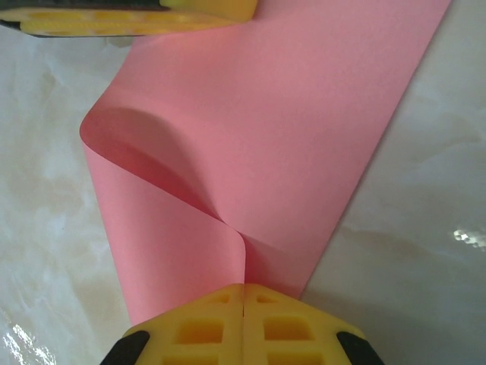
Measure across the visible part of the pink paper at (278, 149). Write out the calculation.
Real size: about 8.3 cm
Opposite edges: (256, 15), (302, 289)
Size in the image = sqrt((302 - 256)^2 + (289 - 15)^2) = 278 px
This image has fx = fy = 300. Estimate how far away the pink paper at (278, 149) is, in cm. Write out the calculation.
Depth = focal length * real size / size in the image = 300 * 8.3 / 278 = 9.0 cm
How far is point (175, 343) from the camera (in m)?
0.061
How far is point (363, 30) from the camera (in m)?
0.078
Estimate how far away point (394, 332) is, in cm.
7.7
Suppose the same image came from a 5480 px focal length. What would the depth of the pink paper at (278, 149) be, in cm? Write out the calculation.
Depth = focal length * real size / size in the image = 5480 * 8.3 / 278 = 163.6 cm
